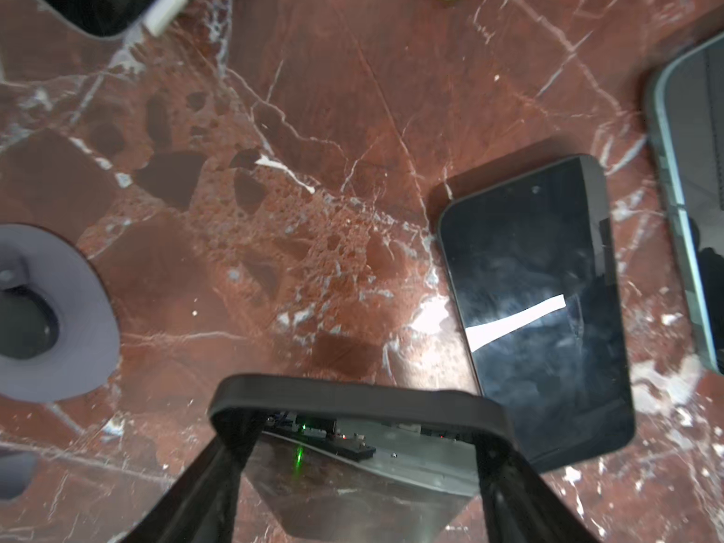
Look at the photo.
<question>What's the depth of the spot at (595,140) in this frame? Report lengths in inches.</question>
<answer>5.3 inches.</answer>
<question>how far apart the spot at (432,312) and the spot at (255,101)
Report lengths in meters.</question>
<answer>0.117 meters.</answer>
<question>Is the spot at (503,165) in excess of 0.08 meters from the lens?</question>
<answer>Yes.</answer>
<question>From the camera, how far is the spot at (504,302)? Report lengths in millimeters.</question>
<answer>145 millimeters.</answer>
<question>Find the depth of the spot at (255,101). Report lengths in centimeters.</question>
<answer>12.9 centimeters.</answer>
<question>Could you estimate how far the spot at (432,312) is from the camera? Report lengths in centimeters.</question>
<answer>15.3 centimeters.</answer>
